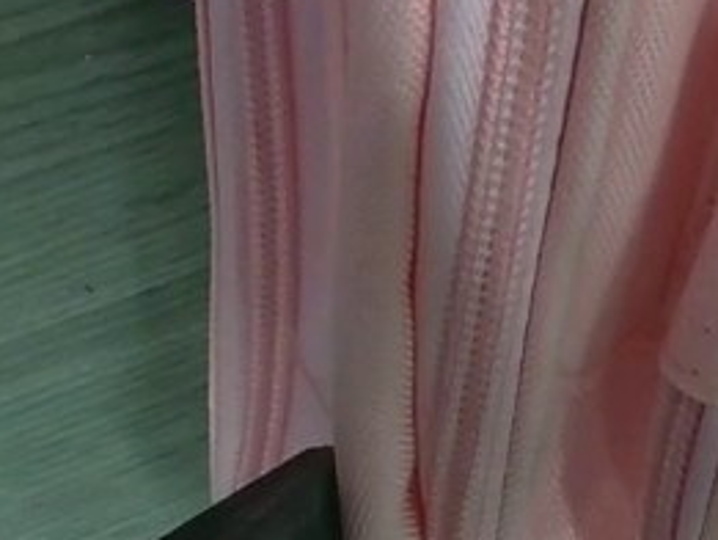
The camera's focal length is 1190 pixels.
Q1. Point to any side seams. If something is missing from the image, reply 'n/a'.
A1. <460, 210>

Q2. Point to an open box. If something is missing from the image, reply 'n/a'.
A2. n/a

